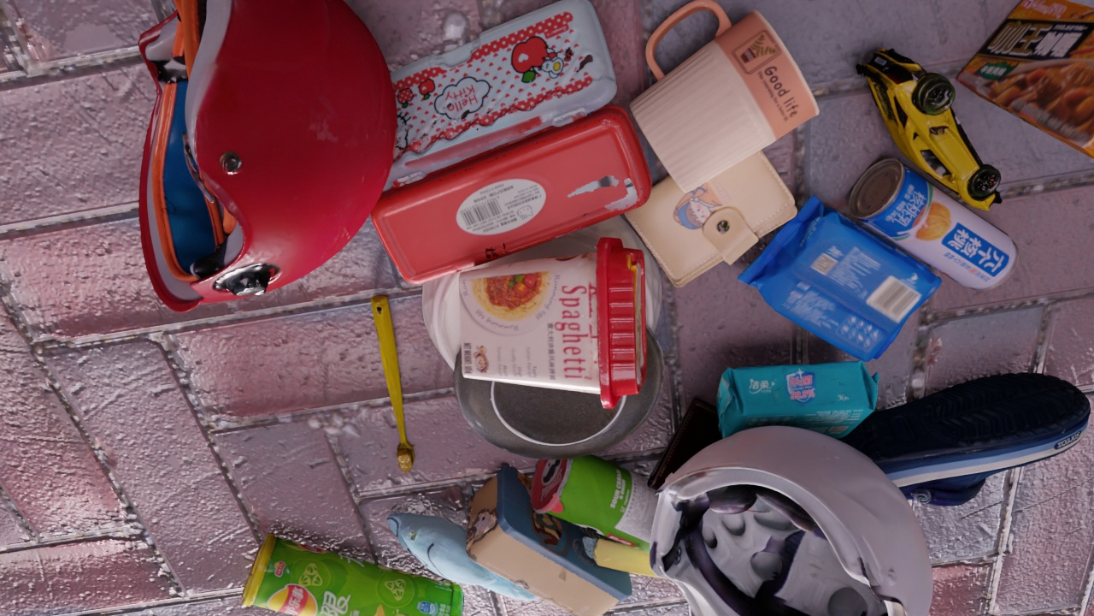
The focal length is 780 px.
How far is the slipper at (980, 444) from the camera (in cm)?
71.8
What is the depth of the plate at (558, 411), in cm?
65.7
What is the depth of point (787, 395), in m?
0.666
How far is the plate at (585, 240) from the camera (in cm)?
66.0
